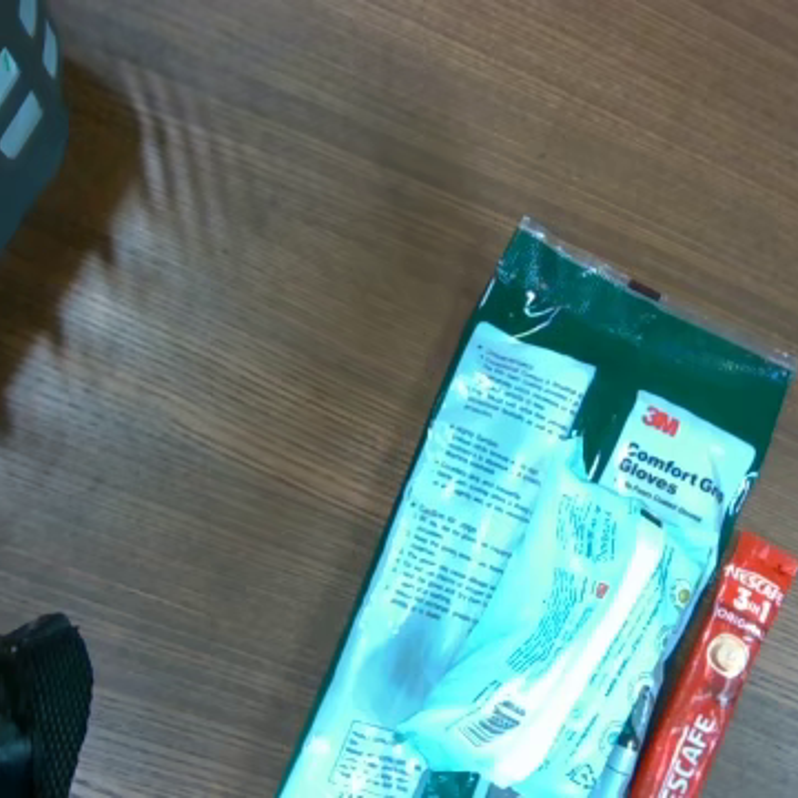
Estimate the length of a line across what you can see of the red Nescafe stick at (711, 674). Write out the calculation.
Actual size ~ 2.5 cm
Edges: (688, 664), (741, 687)
Size in the image = sqrt((741 - 688)**2 + (687 - 664)**2) = 58 px
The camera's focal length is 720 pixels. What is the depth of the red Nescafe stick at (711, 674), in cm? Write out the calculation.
Depth = focal length * actual size / size in the image = 720 * 2.5 / 58 = 31.0 cm
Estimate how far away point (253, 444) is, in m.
0.28
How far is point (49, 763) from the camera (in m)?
0.08
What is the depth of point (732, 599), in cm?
29.8
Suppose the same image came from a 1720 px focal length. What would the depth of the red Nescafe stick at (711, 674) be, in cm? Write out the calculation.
Depth = focal length * actual size / size in the image = 1720 * 2.5 / 58 = 74.1 cm
